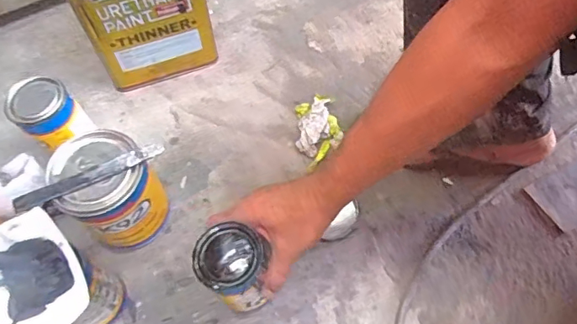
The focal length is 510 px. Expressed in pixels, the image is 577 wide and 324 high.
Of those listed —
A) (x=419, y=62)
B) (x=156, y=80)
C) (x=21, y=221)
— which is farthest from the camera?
(x=156, y=80)

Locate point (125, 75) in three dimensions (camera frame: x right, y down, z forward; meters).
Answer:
(-0.241, -0.131, 0.762)

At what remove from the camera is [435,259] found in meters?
0.646

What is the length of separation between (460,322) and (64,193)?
1.594 feet

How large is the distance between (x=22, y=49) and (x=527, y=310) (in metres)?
0.843

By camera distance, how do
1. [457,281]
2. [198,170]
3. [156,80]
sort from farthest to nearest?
[156,80] → [198,170] → [457,281]

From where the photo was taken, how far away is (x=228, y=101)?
775mm

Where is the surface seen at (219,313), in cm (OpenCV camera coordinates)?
(-8.3, 18.6, 64.2)

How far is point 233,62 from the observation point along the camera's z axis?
812 mm

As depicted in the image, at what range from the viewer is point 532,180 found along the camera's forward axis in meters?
0.678

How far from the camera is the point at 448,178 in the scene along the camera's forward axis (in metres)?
0.689

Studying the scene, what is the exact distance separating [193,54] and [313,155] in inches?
9.72

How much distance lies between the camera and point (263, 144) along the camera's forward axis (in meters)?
0.741

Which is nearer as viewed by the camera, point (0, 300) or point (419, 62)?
point (419, 62)

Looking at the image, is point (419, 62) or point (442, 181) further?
point (442, 181)

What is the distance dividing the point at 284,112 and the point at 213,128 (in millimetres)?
108

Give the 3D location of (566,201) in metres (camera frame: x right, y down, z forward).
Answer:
(0.374, 0.052, 0.663)

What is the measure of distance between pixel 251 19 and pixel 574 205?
0.571 meters

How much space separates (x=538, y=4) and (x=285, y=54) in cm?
53.4

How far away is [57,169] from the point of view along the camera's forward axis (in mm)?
587

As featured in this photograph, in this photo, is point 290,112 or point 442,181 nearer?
point 442,181

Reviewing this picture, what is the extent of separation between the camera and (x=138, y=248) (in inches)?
26.81

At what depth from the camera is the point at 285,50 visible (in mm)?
816
